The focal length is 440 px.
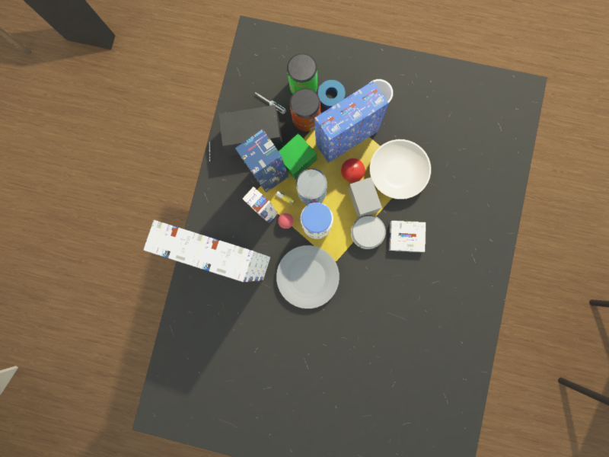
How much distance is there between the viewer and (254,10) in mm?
2209

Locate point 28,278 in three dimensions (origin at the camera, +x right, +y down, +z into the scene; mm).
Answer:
(-1320, 238, 2110)

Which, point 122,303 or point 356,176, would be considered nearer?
point 356,176

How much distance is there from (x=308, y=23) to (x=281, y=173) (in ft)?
4.672

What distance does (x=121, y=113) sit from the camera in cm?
217.9

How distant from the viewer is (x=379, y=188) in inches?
43.76

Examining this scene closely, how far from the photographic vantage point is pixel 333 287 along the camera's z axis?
1.107 meters

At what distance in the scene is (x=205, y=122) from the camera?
2158 millimetres

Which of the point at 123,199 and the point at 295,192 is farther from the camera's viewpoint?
the point at 123,199

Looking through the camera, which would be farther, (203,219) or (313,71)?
(203,219)

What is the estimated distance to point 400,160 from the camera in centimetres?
114.5

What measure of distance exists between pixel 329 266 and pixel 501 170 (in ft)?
1.668

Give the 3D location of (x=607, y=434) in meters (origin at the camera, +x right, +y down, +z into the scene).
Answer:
(1.331, 0.906, 1.940)

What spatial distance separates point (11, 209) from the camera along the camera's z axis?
7.048ft

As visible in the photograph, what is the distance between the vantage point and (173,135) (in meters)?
2.157

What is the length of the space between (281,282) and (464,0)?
1852mm

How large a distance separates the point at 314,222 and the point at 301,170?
18.1 centimetres
